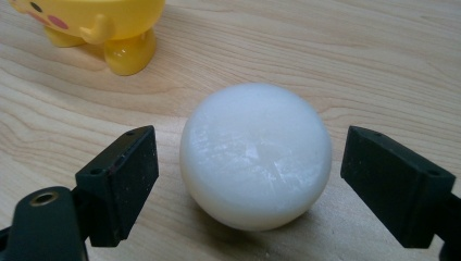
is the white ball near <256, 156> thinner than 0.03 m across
Nope

